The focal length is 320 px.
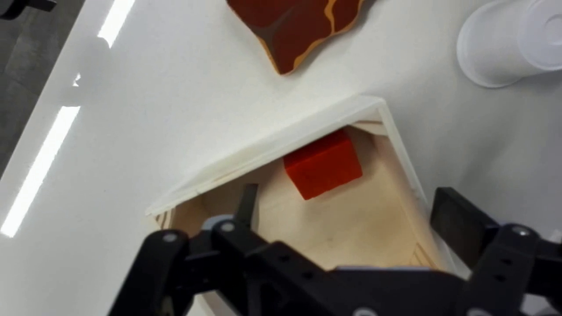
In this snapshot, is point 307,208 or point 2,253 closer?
point 307,208

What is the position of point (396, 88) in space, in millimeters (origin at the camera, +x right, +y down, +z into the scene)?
(72, -45, 204)

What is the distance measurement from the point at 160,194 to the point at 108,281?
85mm

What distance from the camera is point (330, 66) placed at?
203mm

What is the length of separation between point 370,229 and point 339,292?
15.9 cm

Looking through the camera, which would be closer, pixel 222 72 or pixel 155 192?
pixel 222 72

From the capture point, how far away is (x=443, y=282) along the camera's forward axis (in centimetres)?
9.0

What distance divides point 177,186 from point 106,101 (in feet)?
0.24

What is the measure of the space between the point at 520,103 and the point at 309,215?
153mm

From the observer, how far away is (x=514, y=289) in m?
0.08

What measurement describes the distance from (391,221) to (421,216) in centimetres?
5.4

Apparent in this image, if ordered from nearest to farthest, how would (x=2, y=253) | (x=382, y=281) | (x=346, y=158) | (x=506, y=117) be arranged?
(x=382, y=281) < (x=346, y=158) < (x=506, y=117) < (x=2, y=253)

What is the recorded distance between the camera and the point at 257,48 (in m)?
0.20

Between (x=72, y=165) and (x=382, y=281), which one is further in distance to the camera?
(x=72, y=165)

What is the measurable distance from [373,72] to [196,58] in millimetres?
113

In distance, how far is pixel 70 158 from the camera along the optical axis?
0.23 m

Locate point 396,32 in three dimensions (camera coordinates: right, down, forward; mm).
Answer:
(70, -78, 196)

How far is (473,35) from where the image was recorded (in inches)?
7.27

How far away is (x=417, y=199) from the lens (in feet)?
0.53

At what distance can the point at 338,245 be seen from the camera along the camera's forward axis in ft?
0.76

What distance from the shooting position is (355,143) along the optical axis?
0.697 ft

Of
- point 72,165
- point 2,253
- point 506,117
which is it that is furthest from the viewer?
point 2,253

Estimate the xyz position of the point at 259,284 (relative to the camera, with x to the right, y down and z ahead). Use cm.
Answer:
(-0.7, 3.7, 9.4)
